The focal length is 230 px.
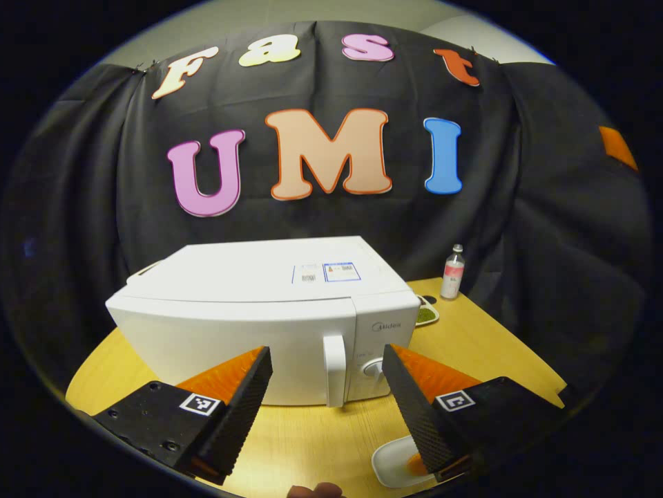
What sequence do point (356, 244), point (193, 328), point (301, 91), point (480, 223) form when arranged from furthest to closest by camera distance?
point (480, 223), point (301, 91), point (356, 244), point (193, 328)

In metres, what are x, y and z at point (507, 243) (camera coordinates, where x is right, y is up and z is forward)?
(0.705, 0.032, 0.674)

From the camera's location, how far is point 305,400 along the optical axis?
25.4 centimetres

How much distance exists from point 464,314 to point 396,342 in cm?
42.2

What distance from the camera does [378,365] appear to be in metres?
0.23

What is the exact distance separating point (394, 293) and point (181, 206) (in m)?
0.71

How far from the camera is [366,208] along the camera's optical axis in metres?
0.63

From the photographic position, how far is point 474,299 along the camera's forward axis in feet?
2.58

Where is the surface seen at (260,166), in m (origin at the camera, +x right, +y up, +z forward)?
(-0.202, 0.272, 0.575)

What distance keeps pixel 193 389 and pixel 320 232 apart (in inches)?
23.51

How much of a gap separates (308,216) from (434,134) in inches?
19.74

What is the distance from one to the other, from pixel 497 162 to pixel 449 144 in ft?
0.74

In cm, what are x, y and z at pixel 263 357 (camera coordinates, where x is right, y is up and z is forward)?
(-4.3, -7.9, 12.1)

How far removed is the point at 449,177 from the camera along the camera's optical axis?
0.61 meters

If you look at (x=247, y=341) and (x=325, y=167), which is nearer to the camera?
(x=247, y=341)

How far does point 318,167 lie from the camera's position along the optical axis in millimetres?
580

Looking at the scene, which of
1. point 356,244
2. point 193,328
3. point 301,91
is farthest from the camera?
point 301,91

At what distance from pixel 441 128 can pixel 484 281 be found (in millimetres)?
683

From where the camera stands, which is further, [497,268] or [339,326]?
[497,268]

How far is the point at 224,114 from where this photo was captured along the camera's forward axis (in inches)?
20.18

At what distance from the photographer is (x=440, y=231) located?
2.178 ft

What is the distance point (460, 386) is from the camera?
7.3 centimetres
